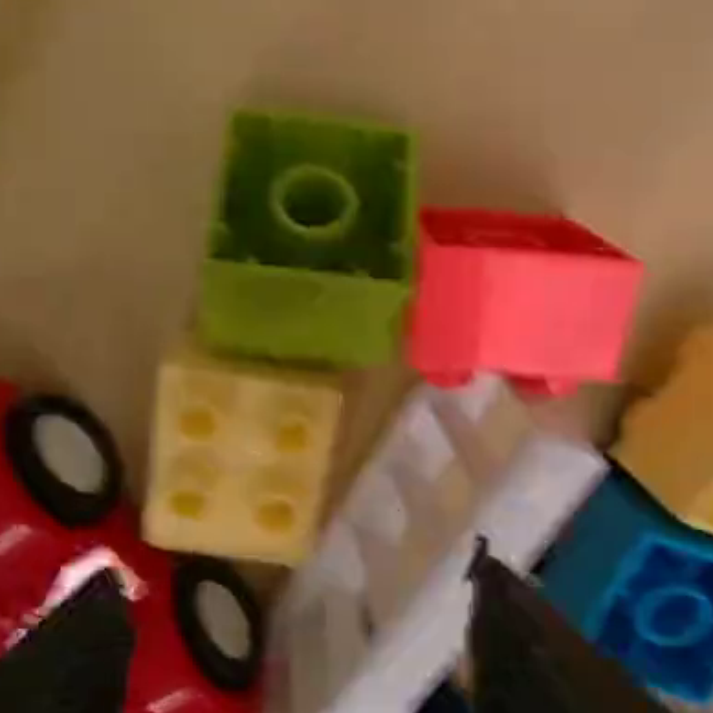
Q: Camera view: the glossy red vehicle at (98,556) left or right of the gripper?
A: Pretty sure it's left.
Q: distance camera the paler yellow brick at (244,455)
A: The camera is 13.0 centimeters from the paler yellow brick at (244,455).
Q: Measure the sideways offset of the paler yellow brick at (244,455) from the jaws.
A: Around 1.0 centimeters to the left.
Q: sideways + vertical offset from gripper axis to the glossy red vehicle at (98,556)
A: The alignment correction needed for the glossy red vehicle at (98,556) in the gripper frame is 3.8 centimeters to the left and 2.2 centimeters down.
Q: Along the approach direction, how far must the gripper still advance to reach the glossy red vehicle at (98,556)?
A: Something like 3.3 centimeters.
